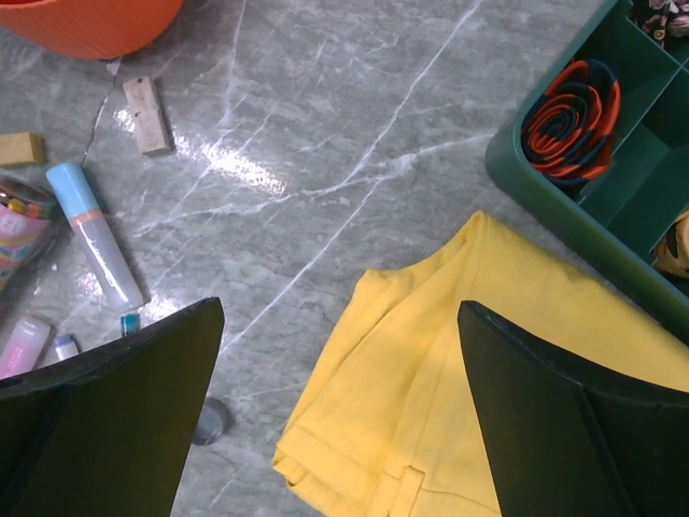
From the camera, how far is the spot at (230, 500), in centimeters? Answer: 33.7 cm
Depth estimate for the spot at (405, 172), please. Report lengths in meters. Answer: 0.327 m
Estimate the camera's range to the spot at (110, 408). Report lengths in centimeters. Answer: 8.3 cm
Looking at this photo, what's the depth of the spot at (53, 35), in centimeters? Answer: 25.5 cm
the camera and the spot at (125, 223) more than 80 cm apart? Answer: no
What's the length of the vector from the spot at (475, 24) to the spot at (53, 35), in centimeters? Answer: 28.8 cm
